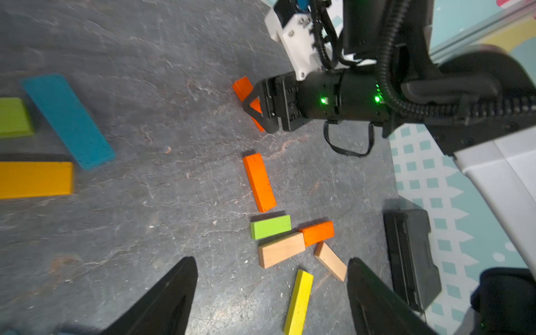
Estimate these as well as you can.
Relative to my fingers, the yellow block @ 294,322 is on my right.
The gap from the gripper tips to the green block @ 265,228 is around 21.0 centimetres.
Measured against the claw, the orange block @ 254,163 lies left.
In the end effector's frame, the yellow block @ 294,322's up/down displacement from the approach line is 26.1 centimetres down.
